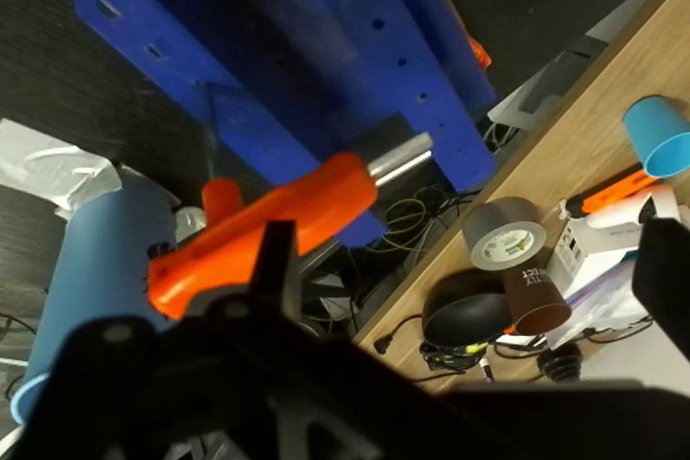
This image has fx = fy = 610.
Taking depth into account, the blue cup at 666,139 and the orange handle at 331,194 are 677 millimeters apart.
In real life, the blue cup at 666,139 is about 105 millimeters long.
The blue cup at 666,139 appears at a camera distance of 740 millimeters.
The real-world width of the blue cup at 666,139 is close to 70 millimeters.
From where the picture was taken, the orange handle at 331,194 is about 176 millimeters away.
